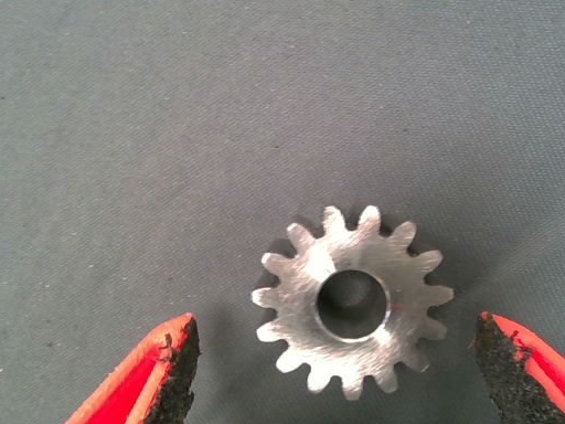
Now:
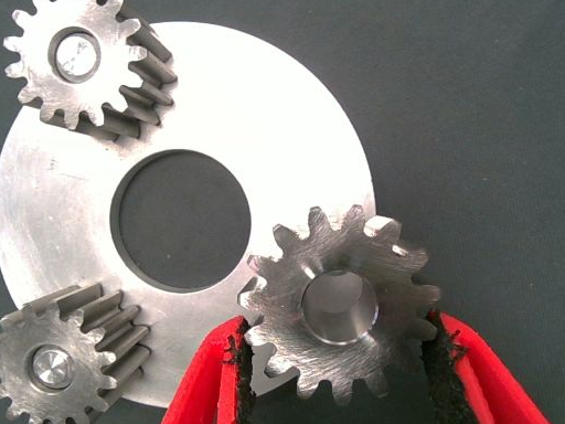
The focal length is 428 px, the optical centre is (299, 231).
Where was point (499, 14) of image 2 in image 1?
out of view
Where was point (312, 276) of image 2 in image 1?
moved
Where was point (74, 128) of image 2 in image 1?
out of view
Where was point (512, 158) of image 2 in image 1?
out of view
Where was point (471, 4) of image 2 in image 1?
out of view
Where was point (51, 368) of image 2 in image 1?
out of view
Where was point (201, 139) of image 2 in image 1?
out of view
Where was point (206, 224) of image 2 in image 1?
out of view
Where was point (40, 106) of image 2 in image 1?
out of view
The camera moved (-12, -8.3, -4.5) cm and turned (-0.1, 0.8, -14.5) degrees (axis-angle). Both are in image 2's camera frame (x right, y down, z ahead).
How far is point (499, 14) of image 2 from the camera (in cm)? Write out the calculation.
Match in image 1: out of view, so can't triangulate
Depth by eye ~ 14.2 cm
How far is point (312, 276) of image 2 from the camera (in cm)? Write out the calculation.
Match in image 1: it moved, so can't triangulate
Depth by eye ~ 8.4 cm
